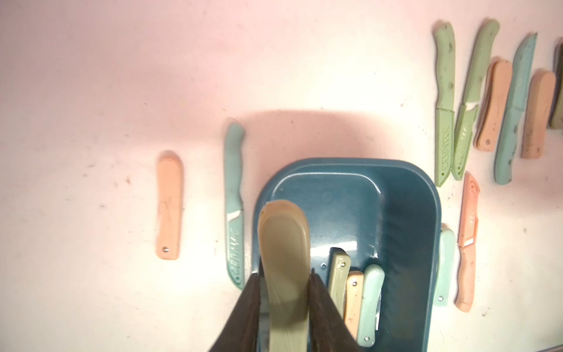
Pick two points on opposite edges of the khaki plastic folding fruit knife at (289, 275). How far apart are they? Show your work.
Actual size: about 2.1 cm
Edges: (264, 277), (310, 274)
Apparent size = sqrt((310 - 264)^2 + (277 - 274)^2) = 46 px
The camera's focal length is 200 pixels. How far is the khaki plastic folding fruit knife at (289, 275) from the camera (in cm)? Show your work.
Depth = focal length * actual size / apparent size = 200 * 2.1 / 46 = 9.1 cm
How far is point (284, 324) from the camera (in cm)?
9.4
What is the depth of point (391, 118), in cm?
22.0
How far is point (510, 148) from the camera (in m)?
0.235
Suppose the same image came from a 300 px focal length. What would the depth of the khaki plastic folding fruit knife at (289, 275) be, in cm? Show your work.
Depth = focal length * actual size / apparent size = 300 * 2.1 / 46 = 13.7 cm
